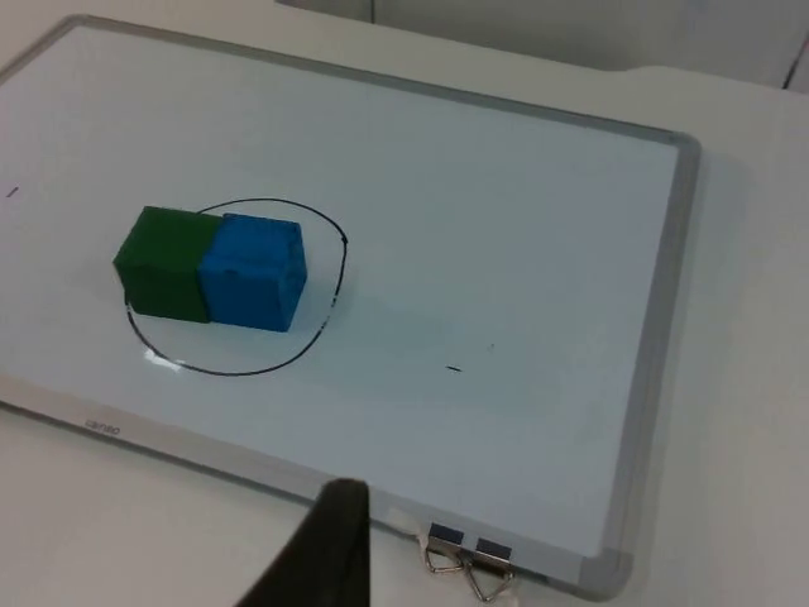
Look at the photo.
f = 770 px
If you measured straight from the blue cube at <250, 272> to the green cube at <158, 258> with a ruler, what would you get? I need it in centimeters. 5.7 cm
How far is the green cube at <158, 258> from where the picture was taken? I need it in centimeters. 46.0 cm
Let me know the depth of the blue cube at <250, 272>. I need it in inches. 17.8 in
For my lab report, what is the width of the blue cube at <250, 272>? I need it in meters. 0.068 m
